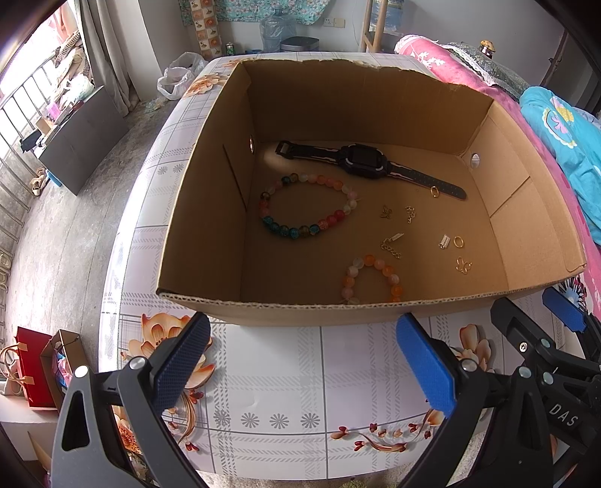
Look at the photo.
Prompt: Looking at this photo, is pixel <196, 414> or pixel <181, 199> farther from where the picture was taken?
Response: pixel <196, 414>

Prompt: From this vantage point, how far off is pixel <330, 258>? Use cm.
Response: 19.7 centimeters

Prompt: Depth estimate for pixel <313, 301>, please. Use cm.
Response: 18.2 centimeters

Prompt: I'm wondering how far pixel <130, 173> is from pixel <196, 414>. Use cm.
Response: 116.7 centimeters

Prompt: Along the camera's viewing axis, how much farther is pixel <291, 59> than pixel <429, 166>? Use cm.
Response: 15.3 centimeters

Prompt: For this image, is pixel <130, 173> less than 40 centimeters away from the camera? Answer yes or no.
Response: no

Prompt: Judging from the image, how far is pixel <330, 258> from pixel <313, 301>? Use cm.
Response: 4.0 centimeters

